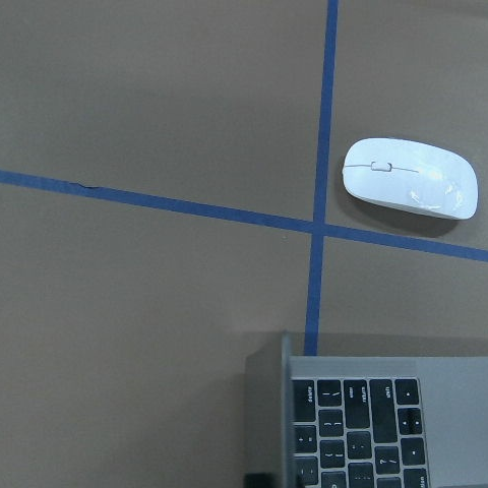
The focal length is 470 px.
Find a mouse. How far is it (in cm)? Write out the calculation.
Location: (413, 177)
Endpoints: (345, 161), (477, 191)
Size in pixels = sqrt((477 - 345)^2 + (191 - 161)^2) = 135 px
True size ≈ 11.0 cm
Distance from the camera = focal length * true size / size in pixels = 470 * 11.0 / 135 = 38.3 cm
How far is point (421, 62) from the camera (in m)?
0.43
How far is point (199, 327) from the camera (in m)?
0.34
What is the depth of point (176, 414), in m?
0.32
